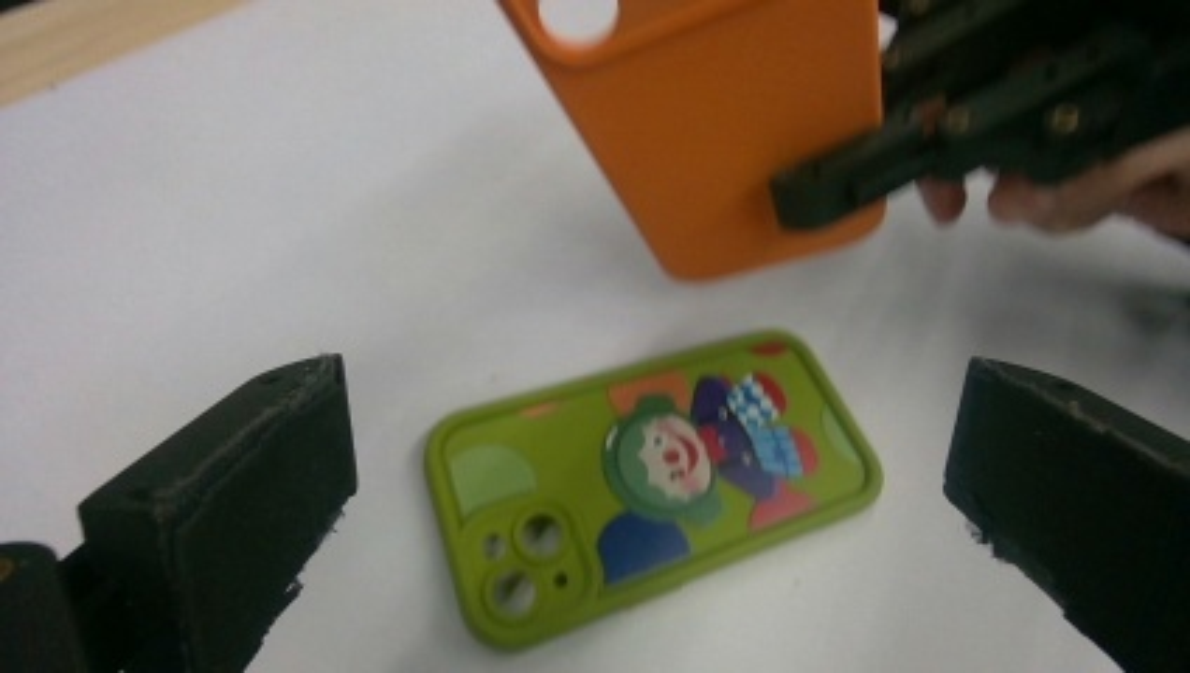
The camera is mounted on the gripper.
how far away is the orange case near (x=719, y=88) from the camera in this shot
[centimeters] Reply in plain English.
I'd say 14.5 cm.
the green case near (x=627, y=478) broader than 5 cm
Yes.
